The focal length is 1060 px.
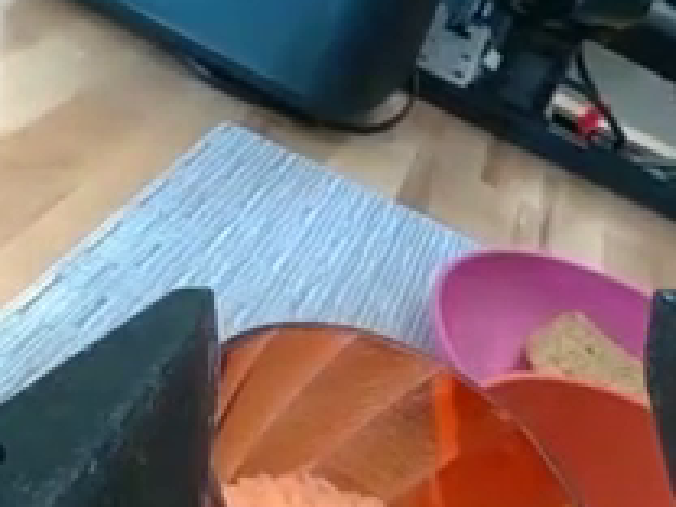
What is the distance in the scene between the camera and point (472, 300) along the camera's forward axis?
0.505m

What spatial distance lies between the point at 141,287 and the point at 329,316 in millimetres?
87

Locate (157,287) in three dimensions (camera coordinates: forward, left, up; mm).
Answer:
(435, 74, -13)

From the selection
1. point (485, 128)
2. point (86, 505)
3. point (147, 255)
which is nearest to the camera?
point (86, 505)

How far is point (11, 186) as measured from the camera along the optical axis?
45.5 cm

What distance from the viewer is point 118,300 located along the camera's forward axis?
1.375 feet

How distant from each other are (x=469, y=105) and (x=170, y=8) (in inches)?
9.84

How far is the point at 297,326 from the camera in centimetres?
24.5

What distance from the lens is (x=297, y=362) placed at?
0.250 m

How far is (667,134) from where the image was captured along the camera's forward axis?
2.953 feet

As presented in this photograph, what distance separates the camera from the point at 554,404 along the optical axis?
14.17 inches

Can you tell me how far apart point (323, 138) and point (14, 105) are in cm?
19.4

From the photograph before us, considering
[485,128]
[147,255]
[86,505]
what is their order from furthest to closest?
[485,128], [147,255], [86,505]

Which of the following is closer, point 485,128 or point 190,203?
point 190,203

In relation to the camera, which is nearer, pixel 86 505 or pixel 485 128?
pixel 86 505

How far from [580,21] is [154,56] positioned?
29.7cm

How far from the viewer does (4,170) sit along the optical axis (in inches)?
18.24

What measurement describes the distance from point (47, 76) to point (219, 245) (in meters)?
0.154

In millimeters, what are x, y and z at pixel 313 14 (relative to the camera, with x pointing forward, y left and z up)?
(599, 14, 138)

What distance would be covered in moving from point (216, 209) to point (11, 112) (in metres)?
0.111

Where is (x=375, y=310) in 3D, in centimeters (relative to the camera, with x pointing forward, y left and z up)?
(48.8, -1.7, -2.5)

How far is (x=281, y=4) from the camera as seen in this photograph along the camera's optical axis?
0.601 meters
